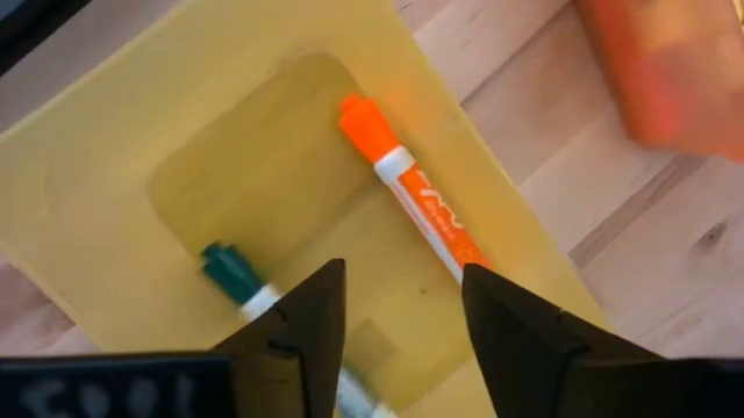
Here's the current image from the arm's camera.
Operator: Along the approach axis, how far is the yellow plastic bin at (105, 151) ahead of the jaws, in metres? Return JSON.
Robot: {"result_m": 0.067}
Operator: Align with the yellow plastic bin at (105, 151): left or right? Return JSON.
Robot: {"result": "left"}
